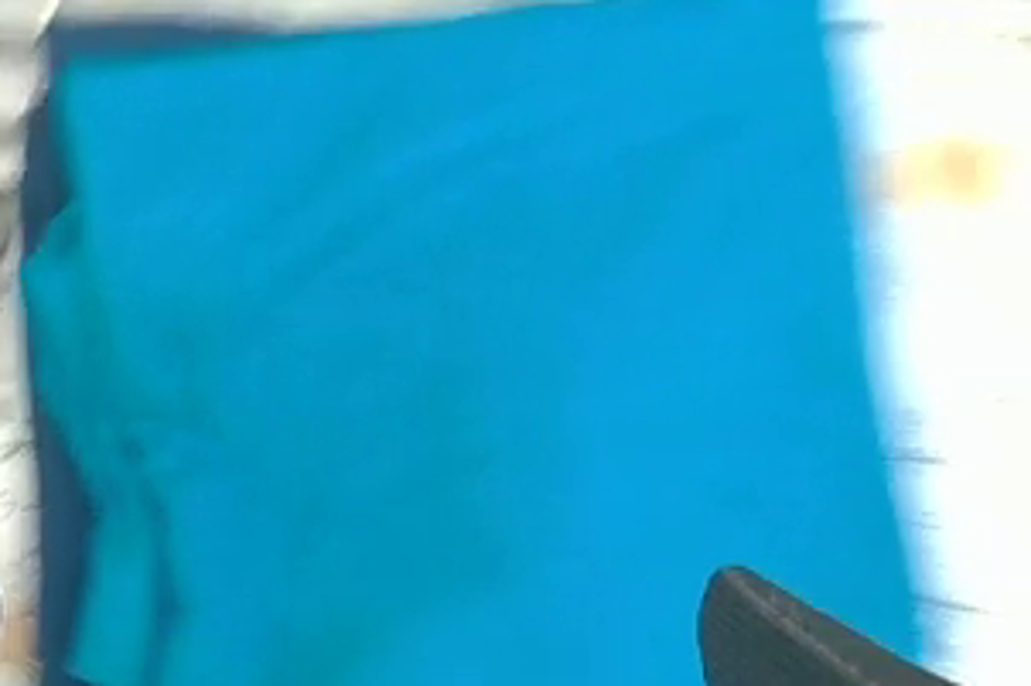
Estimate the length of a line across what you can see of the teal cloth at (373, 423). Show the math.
Actual size: about 20.5 cm
Edge pixels: (76, 463), (868, 357)
Apparent size = sqrt((868 - 76)^2 + (463 - 357)^2) = 799 px
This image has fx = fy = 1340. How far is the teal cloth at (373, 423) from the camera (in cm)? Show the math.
Distance from the camera = focal length * actual size / apparent size = 1340 * 20.5 / 799 = 34.4 cm
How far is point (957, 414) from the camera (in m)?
0.385
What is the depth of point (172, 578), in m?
0.321
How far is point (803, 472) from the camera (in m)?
0.337
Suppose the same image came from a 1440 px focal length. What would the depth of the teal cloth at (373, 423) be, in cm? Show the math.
Distance from the camera = focal length * actual size / apparent size = 1440 * 20.5 / 799 = 36.9 cm
